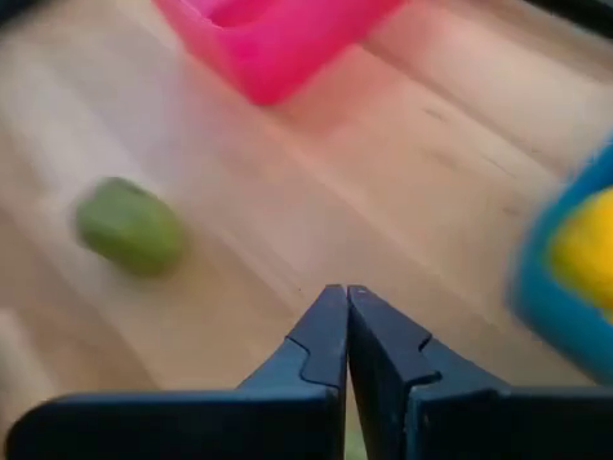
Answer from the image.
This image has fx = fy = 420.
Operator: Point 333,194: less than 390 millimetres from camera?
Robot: Yes.
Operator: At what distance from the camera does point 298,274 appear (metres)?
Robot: 0.218 metres.
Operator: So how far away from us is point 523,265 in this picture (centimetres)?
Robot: 15.0 centimetres.
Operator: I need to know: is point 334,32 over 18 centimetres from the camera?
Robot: Yes.
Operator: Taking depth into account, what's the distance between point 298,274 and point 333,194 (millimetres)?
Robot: 50 millimetres.
